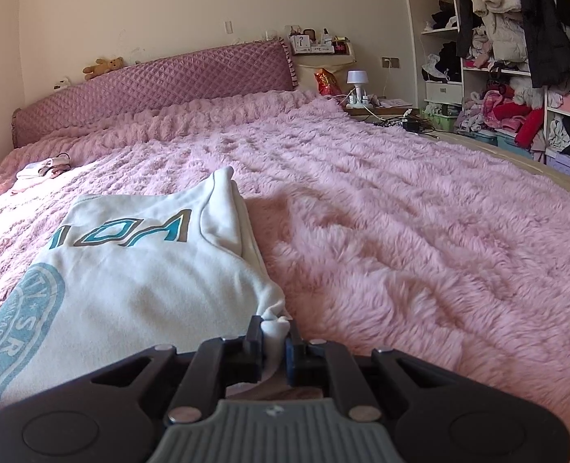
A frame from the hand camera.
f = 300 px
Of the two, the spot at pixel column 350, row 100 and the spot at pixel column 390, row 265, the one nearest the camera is the spot at pixel column 390, row 265.
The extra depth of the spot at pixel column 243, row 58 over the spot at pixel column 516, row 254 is 1.6 m.
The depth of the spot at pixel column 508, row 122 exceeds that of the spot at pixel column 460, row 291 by 1.3 m.
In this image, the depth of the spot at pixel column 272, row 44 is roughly 1.8 m.
